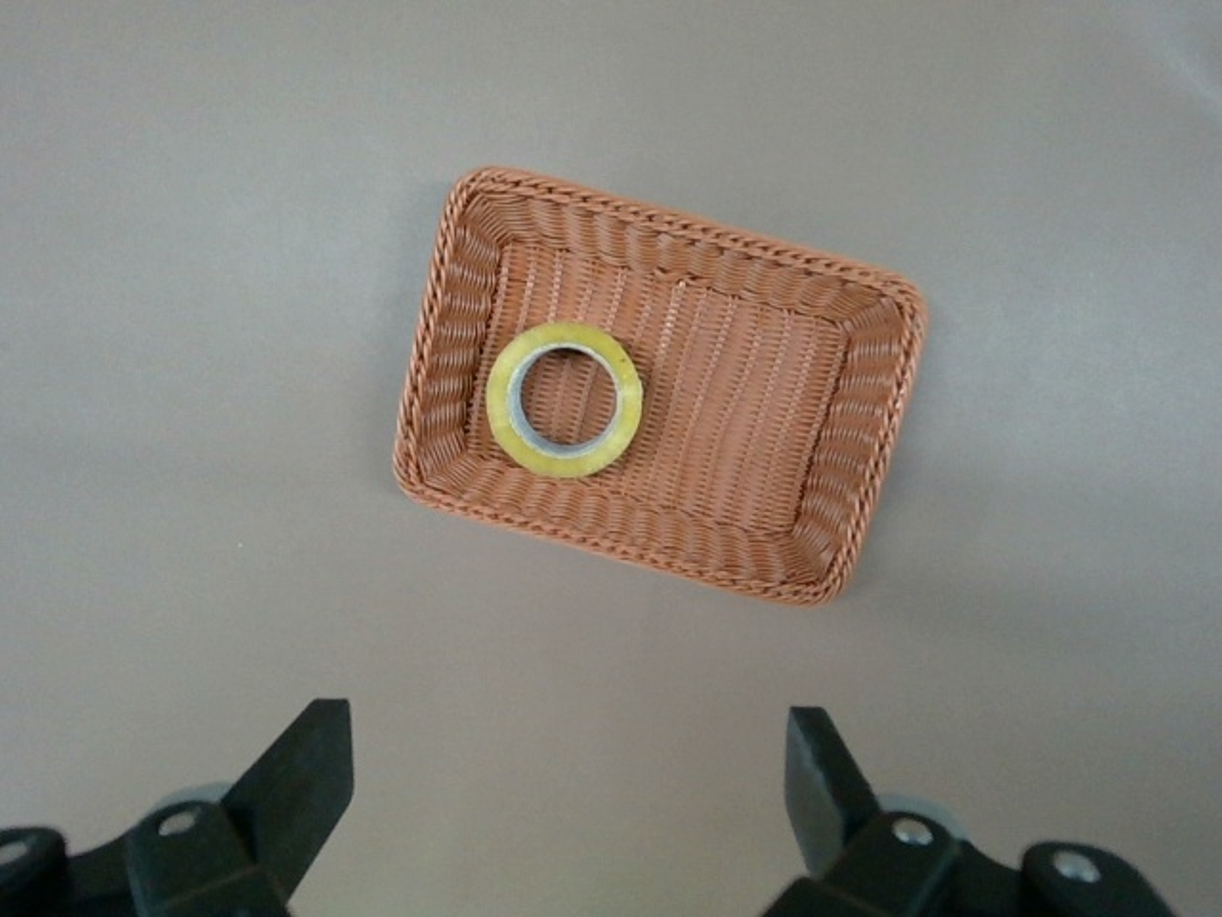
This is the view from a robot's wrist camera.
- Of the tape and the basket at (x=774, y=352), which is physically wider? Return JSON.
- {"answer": "basket"}
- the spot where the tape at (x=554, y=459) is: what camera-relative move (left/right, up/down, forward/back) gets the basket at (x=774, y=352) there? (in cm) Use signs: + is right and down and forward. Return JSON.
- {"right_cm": -16.6, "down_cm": 8.3, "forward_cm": -3.3}
